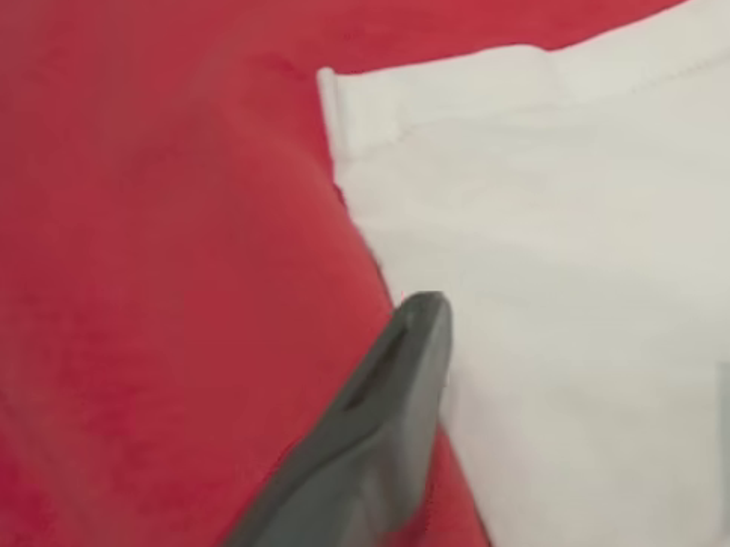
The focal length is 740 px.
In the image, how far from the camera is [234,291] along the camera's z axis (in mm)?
142

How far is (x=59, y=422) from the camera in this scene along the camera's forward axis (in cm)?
13.9

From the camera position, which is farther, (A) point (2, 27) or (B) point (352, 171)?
(A) point (2, 27)

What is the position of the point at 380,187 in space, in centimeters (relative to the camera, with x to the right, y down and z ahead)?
(0.3, -1.7, 15.2)

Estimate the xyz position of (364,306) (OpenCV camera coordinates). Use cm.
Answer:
(0.0, 0.6, 13.0)

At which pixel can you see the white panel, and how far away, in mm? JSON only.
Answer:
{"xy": [631, 166], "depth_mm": 145}

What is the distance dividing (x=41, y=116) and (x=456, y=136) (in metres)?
0.092

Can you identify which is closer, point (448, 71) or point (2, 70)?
point (448, 71)

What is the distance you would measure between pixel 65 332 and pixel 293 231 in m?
0.043

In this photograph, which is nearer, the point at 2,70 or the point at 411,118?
the point at 411,118

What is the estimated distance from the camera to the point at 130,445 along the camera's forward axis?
133 millimetres

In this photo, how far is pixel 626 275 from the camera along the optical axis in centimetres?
13.0

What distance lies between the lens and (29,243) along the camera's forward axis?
165mm

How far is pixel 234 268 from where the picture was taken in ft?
0.475

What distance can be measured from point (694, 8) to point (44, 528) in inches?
6.52

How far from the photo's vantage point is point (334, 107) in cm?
16.5

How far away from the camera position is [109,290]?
0.153 metres

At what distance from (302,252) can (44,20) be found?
105mm
